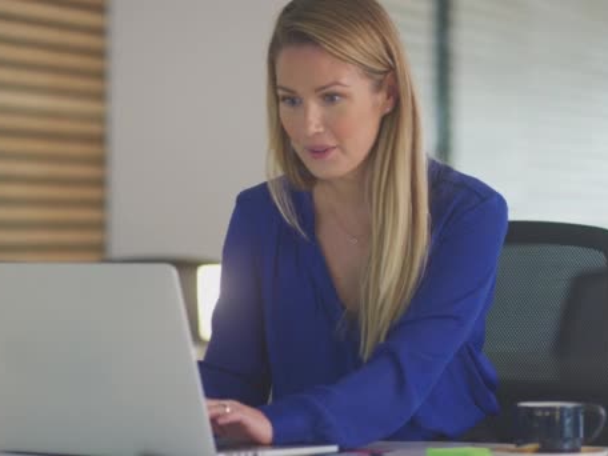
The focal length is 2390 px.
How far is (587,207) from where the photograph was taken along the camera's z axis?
32.9 feet

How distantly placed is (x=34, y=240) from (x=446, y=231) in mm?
4499

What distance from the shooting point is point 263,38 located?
8.42 meters

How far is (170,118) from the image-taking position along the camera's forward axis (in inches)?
322

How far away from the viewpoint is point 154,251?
8.18 metres

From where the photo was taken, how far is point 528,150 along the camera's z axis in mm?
9763

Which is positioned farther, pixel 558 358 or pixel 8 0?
pixel 8 0

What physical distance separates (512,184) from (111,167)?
84.9 inches

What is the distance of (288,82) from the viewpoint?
3.52 meters

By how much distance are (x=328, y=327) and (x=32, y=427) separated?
861 millimetres

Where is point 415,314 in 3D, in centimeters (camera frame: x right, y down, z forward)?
(15, 12, 332)

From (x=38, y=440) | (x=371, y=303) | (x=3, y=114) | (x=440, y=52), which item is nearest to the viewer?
(x=38, y=440)

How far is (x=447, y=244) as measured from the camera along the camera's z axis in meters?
3.46

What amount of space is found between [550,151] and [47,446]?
7.15m

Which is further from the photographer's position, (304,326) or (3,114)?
(3,114)

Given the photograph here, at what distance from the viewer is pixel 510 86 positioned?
32.0 feet

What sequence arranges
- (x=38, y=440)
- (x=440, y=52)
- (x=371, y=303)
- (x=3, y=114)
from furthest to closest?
(x=440, y=52) → (x=3, y=114) → (x=371, y=303) → (x=38, y=440)

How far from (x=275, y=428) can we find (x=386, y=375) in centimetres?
29

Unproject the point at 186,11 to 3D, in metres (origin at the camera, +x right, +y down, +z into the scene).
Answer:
(-0.40, -0.74, 8.17)

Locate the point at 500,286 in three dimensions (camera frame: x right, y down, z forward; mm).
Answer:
(308, 91, 3746)

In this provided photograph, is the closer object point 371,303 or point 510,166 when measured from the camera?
point 371,303

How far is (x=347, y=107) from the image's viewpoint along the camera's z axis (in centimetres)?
351

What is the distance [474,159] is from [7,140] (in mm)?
2453
